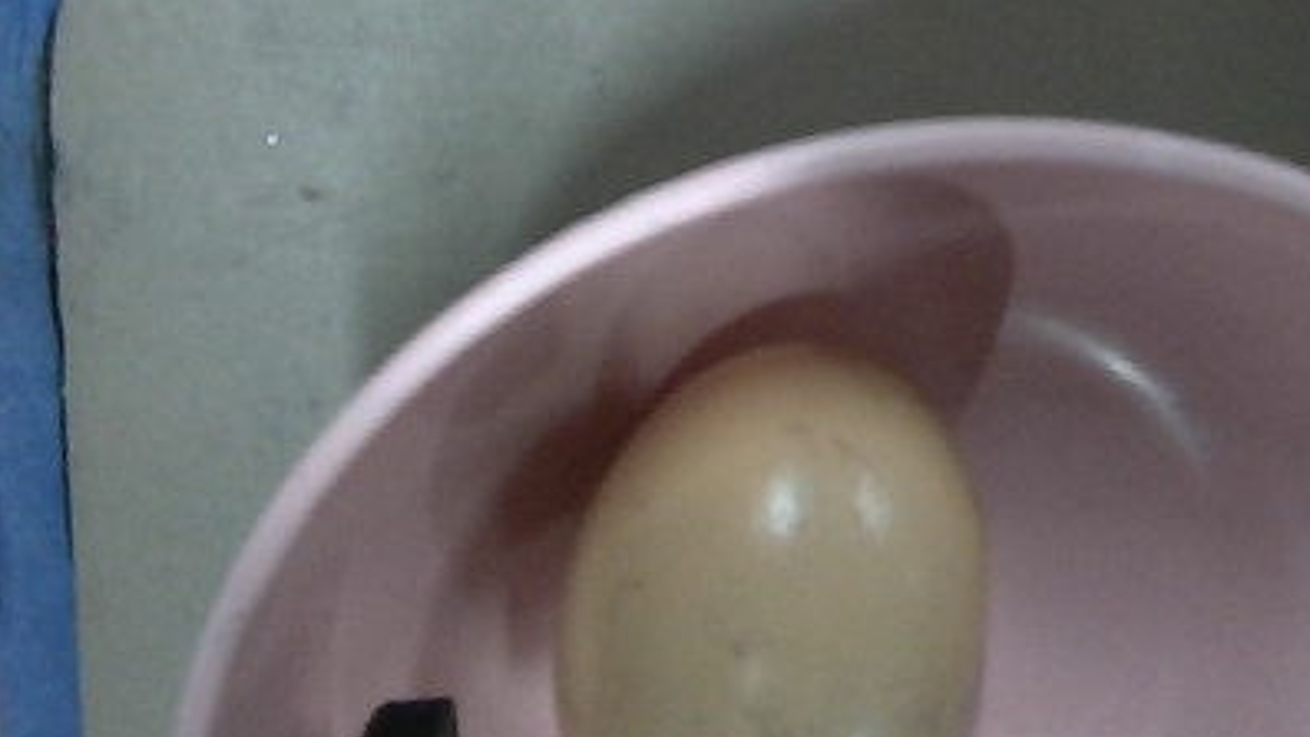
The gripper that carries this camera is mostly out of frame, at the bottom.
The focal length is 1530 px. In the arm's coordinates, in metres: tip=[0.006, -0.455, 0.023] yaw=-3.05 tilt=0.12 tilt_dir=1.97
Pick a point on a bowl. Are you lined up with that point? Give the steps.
Bowl: pixel (1291, 457)
Going straight down, the gripper lands at: (914, 729)
Error right in the image: about 0.041 m
Error up in the image: about 0.026 m
Image right, in the arm's axes = (cos(yaw), sin(yaw)) = (cos(-3.05), sin(-3.05)) = (-0.996, -0.091)
Image up, in the arm's axes = (-sin(yaw), cos(yaw)) = (0.091, -0.996)
Move = error right * image right + error up * image up = 0.041 * (-0.996, -0.091) + 0.026 * (0.091, -0.996) = (-0.038, -0.030) m
Goal = tip + move = (0.006, -0.455) + (-0.038, -0.030) = (-0.032, -0.485) m
Distance to move = sqrt((-0.038)^2 + (-0.030)^2) = 0.048 m
Lined up (within 0.02 m)? 0.048 >= 0.02, so no
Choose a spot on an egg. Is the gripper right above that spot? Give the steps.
Egg: pixel (775, 580)
Going straight down, the gripper lands at: (914, 729)
Error right in the image: about -0.014 m
Error up in the image: about 0.024 m
Image right, in the arm's axes = (cos(yaw), sin(yaw)) = (cos(-3.05), sin(-3.05)) = (-0.996, -0.091)
Image up, in the arm's axes = (-sin(yaw), cos(yaw)) = (0.091, -0.996)
Move = error right * image right + error up * image up = -0.014 * (-0.996, -0.091) + 0.024 * (0.091, -0.996) = (0.016, -0.023) m
Goal = tip + move = (0.006, -0.455) + (0.016, -0.023) = (0.022, -0.478) m
Distance to move = sqrt(0.016^2 + (-0.023)^2) = 0.028 m
Lined up (within 0.02 m)? 0.028 >= 0.02, so no
